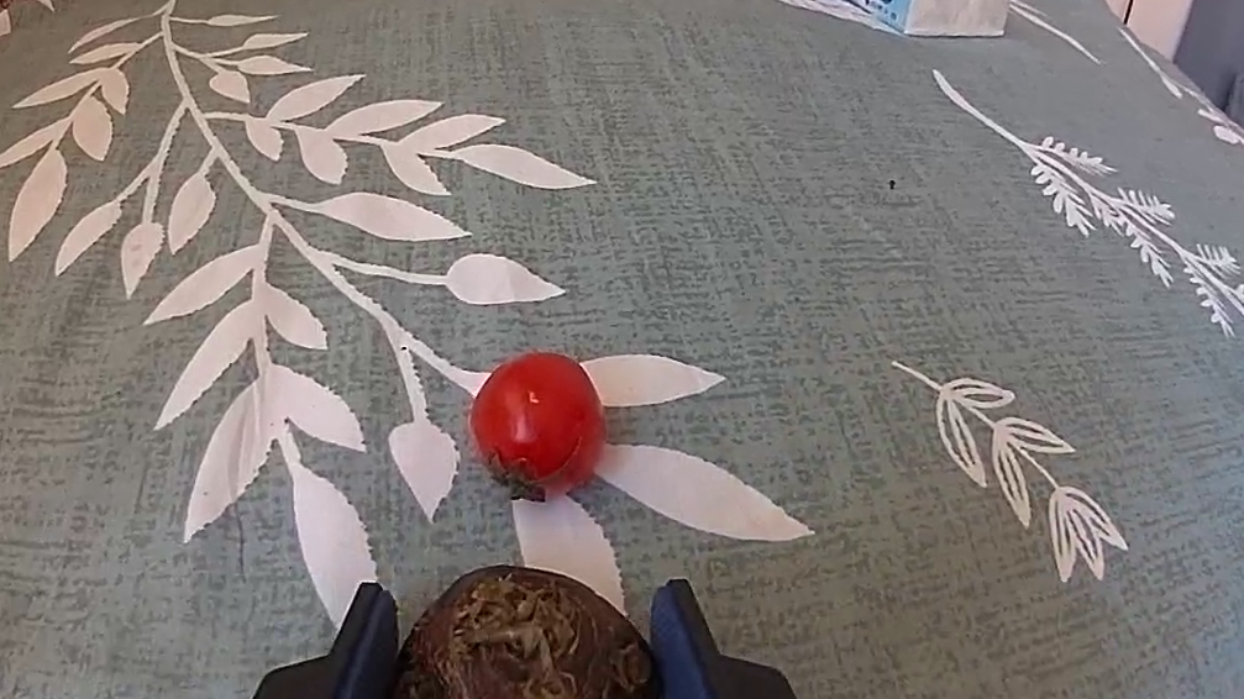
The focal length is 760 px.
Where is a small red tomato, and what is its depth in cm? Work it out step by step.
Location: (534, 414)
Opposite edges: (507, 361), (570, 488)
Apparent size = √((570 - 507)² + (488 - 361)²) = 142 px
Physical size ≈ 2.7 cm
Depth = focal length · physical size / apparent size = 760 · 2.7 / 142 = 14.5 cm
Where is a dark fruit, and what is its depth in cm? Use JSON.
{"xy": [528, 687], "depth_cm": 10.3}
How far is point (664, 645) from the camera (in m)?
0.110
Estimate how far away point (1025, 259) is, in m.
0.206
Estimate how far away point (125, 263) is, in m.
0.190
